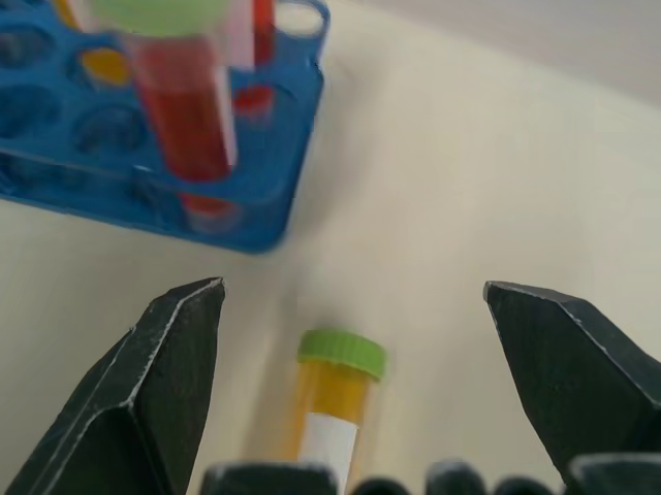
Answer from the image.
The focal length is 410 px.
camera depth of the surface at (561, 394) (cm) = 7.3
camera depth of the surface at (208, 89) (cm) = 12.7
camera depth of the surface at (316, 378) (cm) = 15.4
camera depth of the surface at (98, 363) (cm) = 6.2
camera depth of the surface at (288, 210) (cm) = 20.5
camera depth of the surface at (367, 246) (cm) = 20.2
